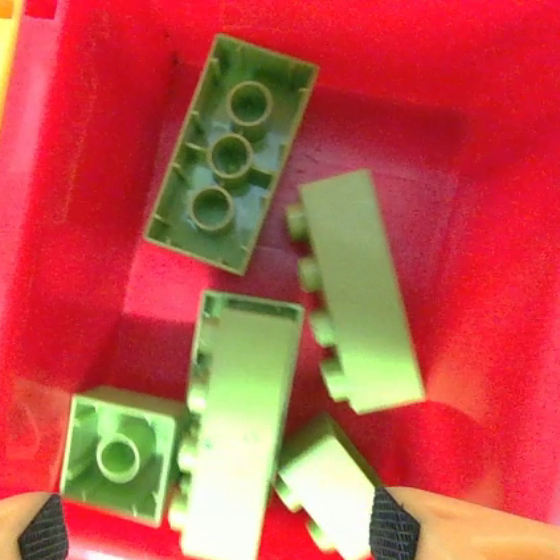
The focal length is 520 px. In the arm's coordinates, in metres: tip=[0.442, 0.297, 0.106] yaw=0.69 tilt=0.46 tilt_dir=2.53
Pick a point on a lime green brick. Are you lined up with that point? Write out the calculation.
Lime green brick: pixel (371, 373)
Going straight down, the gripper lands at: (236, 459)
Error right in the image ≈ 0.035 m
Error up in the image ≈ 0.020 m
Image right, in the arm's axes = (cos(yaw), sin(yaw)) = (cos(0.69), sin(0.69)) = (0.771, 0.637)
Image up, in the arm's axes = (-sin(yaw), cos(yaw)) = (-0.637, 0.771)
Move = error right × image right + error up × image up = 0.035 × (0.771, 0.637) + 0.020 × (-0.637, 0.771) = (0.014, 0.038) m
Goal = tip + move = (0.442, 0.297) + (0.014, 0.038) = (0.456, 0.335) m
Distance to move = √(0.014² + 0.038²) = 0.040 m
Lined up (within 0.02 m)? 0.040 ≥ 0.02, so no
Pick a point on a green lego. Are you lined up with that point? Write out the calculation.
Green lego: pixel (253, 92)
Going straight down, the gripper lands at: (236, 459)
Error right in the image ≈ 0.005 m
Error up in the image ≈ 0.102 m
Image right, in the arm's axes = (cos(yaw), sin(yaw)) = (cos(0.69), sin(0.69)) = (0.771, 0.637)
Image up, in the arm's axes = (-sin(yaw), cos(yaw)) = (-0.637, 0.771)
Move = error right × image right + error up × image up = 0.005 × (0.771, 0.637) + 0.102 × (-0.637, 0.771) = (-0.061, 0.082) m
Goal = tip + move = (0.442, 0.297) + (-0.061, 0.082) = (0.381, 0.379) m
Distance to move = √((-0.061)² + 0.082²) = 0.102 m
Lined up (within 0.02 m)? 0.102 ≥ 0.02, so no
